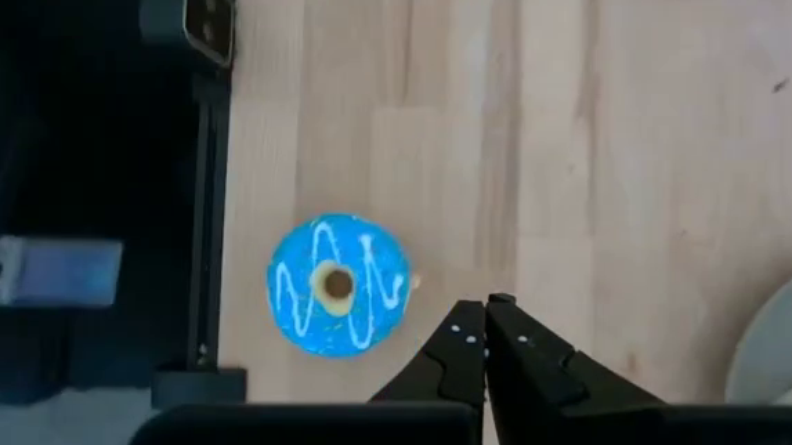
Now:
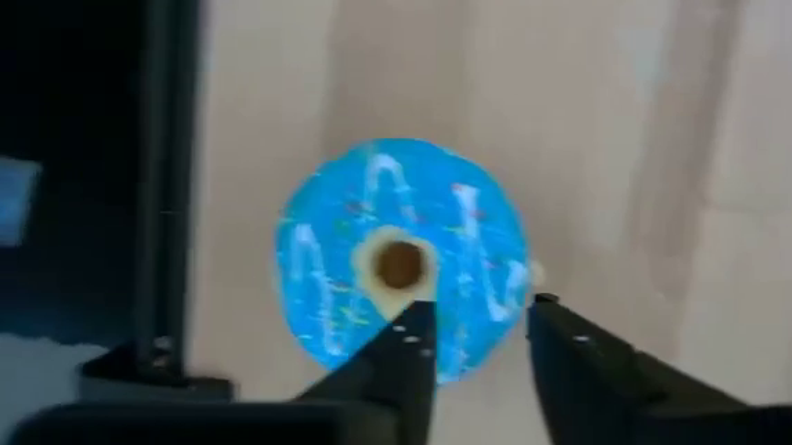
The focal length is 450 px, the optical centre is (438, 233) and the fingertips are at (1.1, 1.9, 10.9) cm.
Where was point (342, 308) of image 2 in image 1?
[304, 309]
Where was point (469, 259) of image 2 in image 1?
[369, 274]
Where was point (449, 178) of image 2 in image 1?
[357, 232]
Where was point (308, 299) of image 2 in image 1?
[285, 305]
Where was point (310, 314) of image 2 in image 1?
[287, 313]
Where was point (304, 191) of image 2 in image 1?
[282, 246]
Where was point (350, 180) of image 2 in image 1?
[305, 238]
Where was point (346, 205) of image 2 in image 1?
[303, 252]
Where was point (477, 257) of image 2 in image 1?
[373, 272]
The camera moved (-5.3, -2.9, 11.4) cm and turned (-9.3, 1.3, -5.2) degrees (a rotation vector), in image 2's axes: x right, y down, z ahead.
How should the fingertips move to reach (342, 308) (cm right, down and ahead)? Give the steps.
In image 1: (304, 309)
Lens distortion: small
With the camera's turn undone = (304, 309) rotated by (9.3, -1.3, 5.2) degrees = (291, 223)
Shift in y = 223 - 308 = -85 px
Pixels from centre = 223 - 233 = -10 px
Depth = (focal length × move down - pixels from centre × move ahead) / shift = (450 × (-2.9) - (-10) × 11.4) / (-85) = (-1305 - (-114)) / (-85) = -1191 / (-85) = 14.0 cm
Right of the camera = (x - centre x) × depth / focal length = (342 - 438) × 14.0 / 450 = -3.0 cm
Down from the camera = (y - centre y) × depth / focal length = (308 - 233) × 14.0 / 450 = 2.3 cm
Offset = (right, down, depth) - fingertips = (-3.0, 2.3, 14.0) - (1.1, 1.9, 10.9) = (-4.1, 0.4, 3.1) cm
Between the fingers? no
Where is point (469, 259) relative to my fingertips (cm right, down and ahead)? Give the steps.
In image 1: (369, 274)
Lens distortion: small
With the camera's turn undone = (369, 274) rotated by (9.3, -1.3, 5.2) degrees = (358, 194)
Shift in x = 358 - 469 = -111 px
Pixels from centre = 358 - 438 = -80 px
Depth = (focal length × move right - pixels from centre × move ahead) / shift = (450 × (-5.3) - (-80) × 11.4) / (-111) = (-2385 - (-912)) / (-111) = -1473 / (-111) = 13.3 cm
Right of the camera = (x - centre x) × depth / focal length = (469 - 438) × 13.3 / 450 = 0.9 cm
Down from the camera = (y - centre y) × depth / focal length = (259 - 233) × 13.3 / 450 = 0.8 cm
Offset = (right, down, depth) - fingertips = (0.9, 0.8, 13.3) - (1.1, 1.9, 10.9) = (-0.2, -1.1, 2.4) cm
Between the fingers? no
